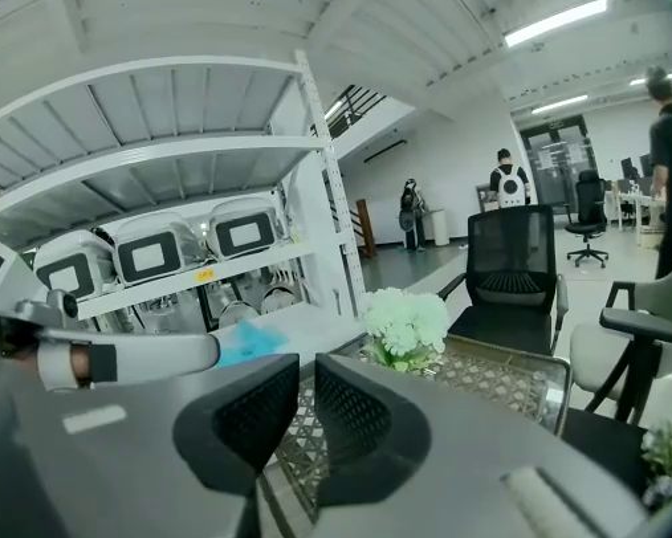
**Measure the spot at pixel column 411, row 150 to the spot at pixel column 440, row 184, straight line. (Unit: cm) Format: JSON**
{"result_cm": 97.5}

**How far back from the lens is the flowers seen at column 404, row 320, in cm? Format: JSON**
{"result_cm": 27.3}

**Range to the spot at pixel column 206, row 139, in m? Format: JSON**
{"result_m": 0.508}

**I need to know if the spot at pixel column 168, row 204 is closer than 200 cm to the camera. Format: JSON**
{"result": true}

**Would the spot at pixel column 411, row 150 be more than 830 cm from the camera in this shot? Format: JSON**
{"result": false}

